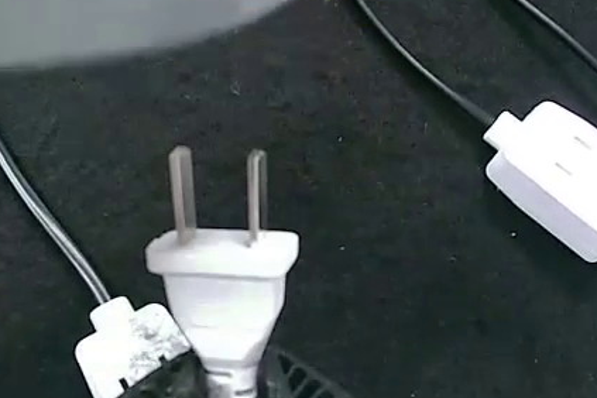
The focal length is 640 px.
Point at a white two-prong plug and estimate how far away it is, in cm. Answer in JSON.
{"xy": [225, 274], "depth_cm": 11.6}
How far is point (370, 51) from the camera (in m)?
0.220
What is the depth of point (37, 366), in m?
0.190
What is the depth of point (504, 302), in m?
0.213
